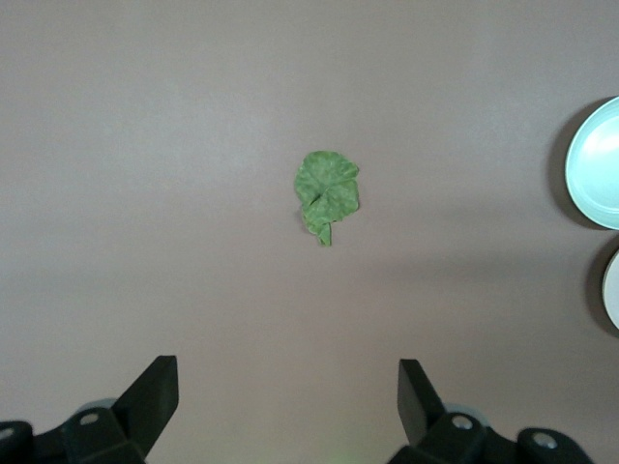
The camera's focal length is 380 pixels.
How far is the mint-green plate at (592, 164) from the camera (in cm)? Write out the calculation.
Actual size: about 15.3 cm
Edge pixels: (592, 113), (592, 219)
Apparent size = 219 - 113 = 106 px
Depth = focal length * actual size / apparent size = 380 * 15.3 / 106 = 54.8 cm
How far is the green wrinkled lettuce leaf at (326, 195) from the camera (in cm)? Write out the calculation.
Actual size: about 14.7 cm
Edge pixels: (326, 151), (326, 245)
Apparent size = 245 - 151 = 94 px
Depth = focal length * actual size / apparent size = 380 * 14.7 / 94 = 59.4 cm
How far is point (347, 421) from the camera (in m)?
0.660
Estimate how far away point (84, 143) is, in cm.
59.9
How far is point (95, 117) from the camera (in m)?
0.591
